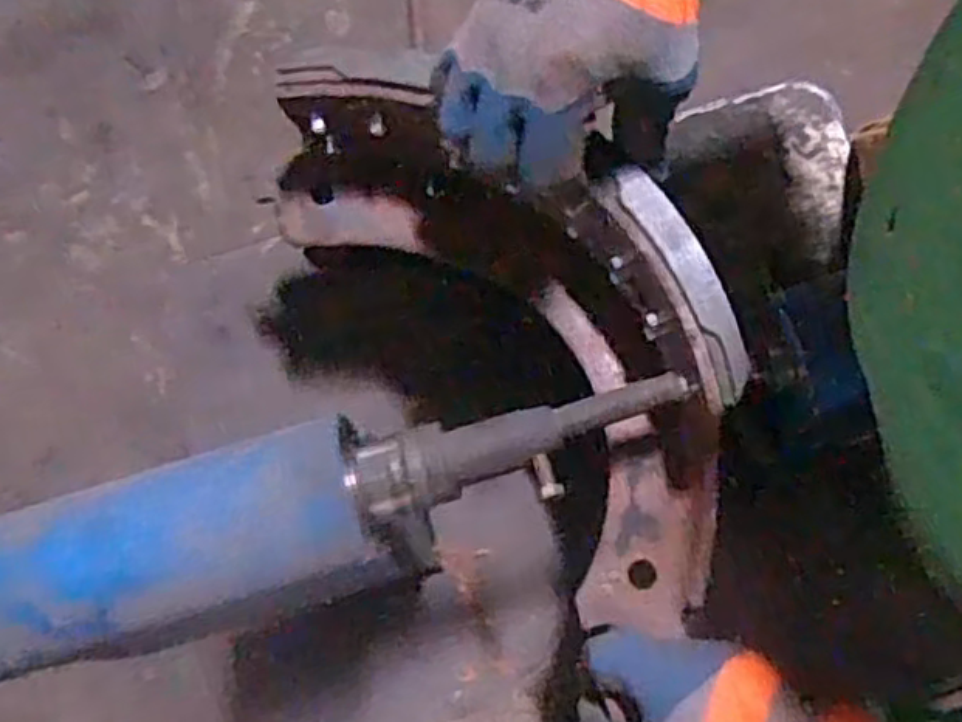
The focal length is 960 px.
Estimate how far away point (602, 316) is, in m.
0.451
